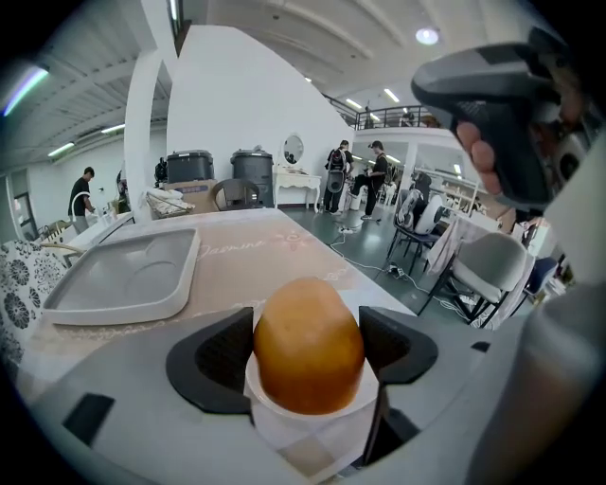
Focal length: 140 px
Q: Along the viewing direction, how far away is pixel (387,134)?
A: 3605 mm
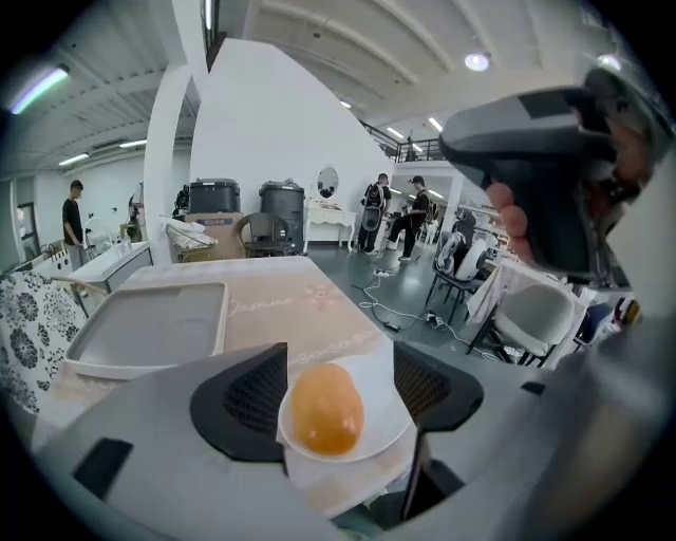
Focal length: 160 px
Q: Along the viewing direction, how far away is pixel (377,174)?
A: 3155 mm
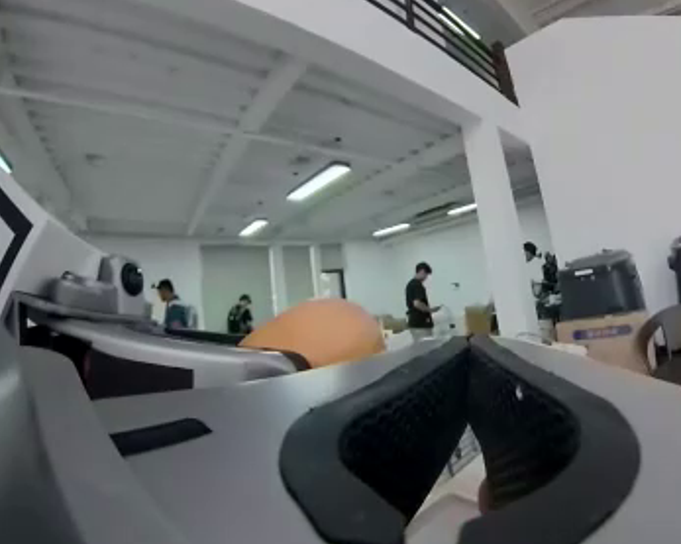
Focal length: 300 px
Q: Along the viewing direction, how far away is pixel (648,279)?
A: 1482 mm
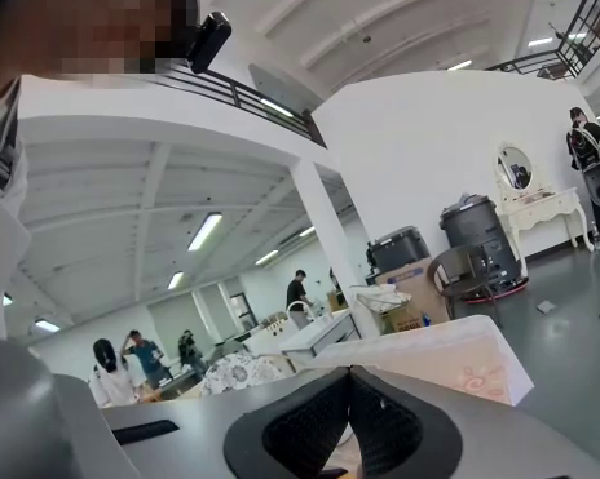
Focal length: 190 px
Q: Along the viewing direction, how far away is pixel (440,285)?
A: 1359 mm
